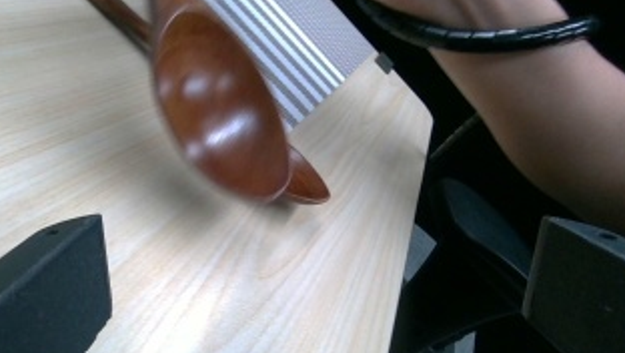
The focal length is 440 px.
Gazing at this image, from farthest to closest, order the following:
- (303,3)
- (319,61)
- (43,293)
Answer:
(303,3)
(319,61)
(43,293)

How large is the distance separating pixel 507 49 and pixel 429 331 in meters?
0.325

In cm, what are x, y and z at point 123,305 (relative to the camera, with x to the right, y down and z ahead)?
(-5.3, 3.6, 11.6)

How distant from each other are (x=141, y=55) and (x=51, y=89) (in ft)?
0.179

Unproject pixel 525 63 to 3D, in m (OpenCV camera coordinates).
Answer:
(0.115, -0.061, 0.247)

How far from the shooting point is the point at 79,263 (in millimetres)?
68

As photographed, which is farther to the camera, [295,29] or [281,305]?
[295,29]

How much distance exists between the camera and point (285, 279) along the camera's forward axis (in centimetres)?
17.0

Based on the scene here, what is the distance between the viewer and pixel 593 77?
25.9 centimetres

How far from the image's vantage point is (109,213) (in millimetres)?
131

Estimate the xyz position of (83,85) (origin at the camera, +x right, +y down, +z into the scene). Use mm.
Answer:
(-85, -34, 156)

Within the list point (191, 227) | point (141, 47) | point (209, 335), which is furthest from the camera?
point (141, 47)

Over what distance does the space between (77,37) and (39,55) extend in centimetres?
2.3

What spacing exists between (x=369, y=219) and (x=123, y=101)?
14.5 centimetres

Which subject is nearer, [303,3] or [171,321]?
[171,321]

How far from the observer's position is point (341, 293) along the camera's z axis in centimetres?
19.0

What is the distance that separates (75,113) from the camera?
0.477 ft

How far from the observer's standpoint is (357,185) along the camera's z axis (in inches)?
10.46

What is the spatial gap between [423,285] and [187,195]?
0.345 meters

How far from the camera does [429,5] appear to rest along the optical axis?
0.766 feet

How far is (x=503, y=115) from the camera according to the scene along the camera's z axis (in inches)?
10.64

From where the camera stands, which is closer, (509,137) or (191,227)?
(191,227)
